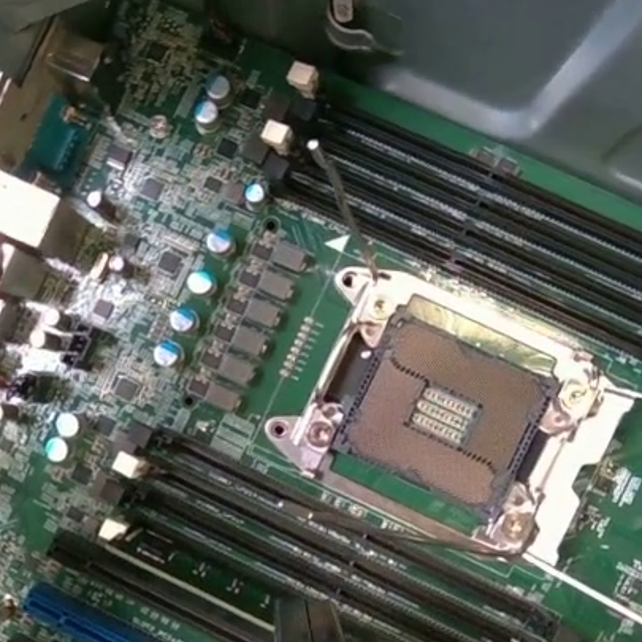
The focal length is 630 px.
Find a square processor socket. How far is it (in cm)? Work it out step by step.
Pixel: (444, 414)
Edge pixels: (365, 378), (526, 450)
Span in pixels = sqrt((526 - 365)**2 + (450 - 378)**2) = 176 px
True span ~ 5.8 cm
Depth = focal length * true span / span in pixels = 630 * 5.8 / 176 = 20.8 cm
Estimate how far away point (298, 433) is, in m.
0.209
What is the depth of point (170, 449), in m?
0.213
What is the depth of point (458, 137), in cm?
21.0
